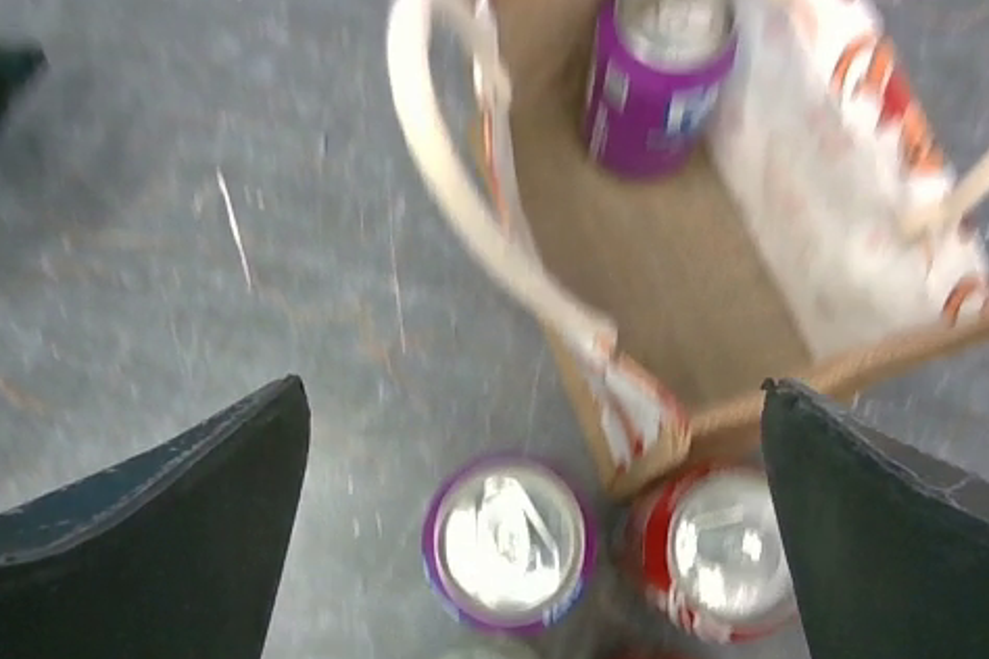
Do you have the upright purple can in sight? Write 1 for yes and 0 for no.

1

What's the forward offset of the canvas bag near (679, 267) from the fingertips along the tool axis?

About 8.5 in

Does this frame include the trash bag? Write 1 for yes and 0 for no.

0

